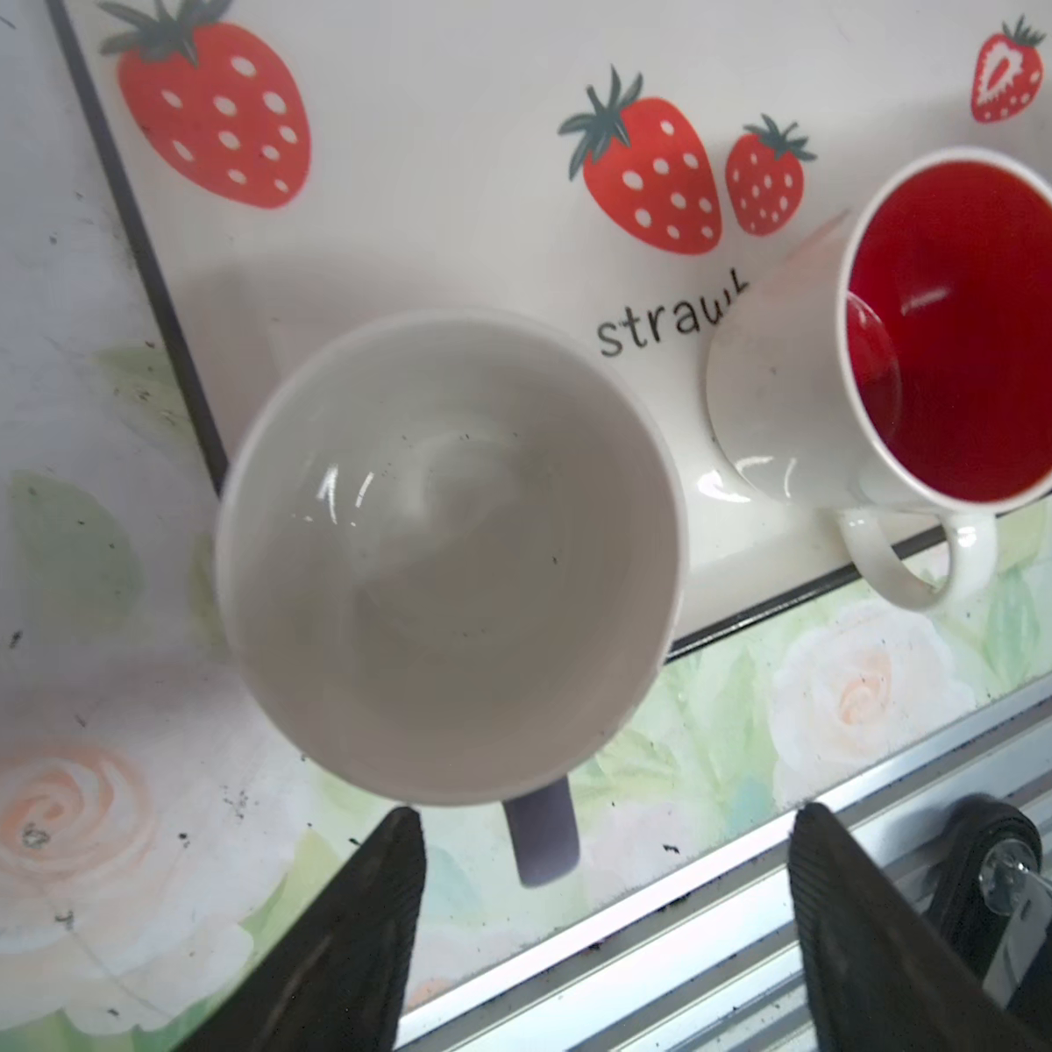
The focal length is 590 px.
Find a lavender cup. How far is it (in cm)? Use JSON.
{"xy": [446, 555], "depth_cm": 19.3}
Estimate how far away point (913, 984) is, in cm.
6.1
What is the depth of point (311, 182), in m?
0.182
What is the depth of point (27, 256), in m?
0.167
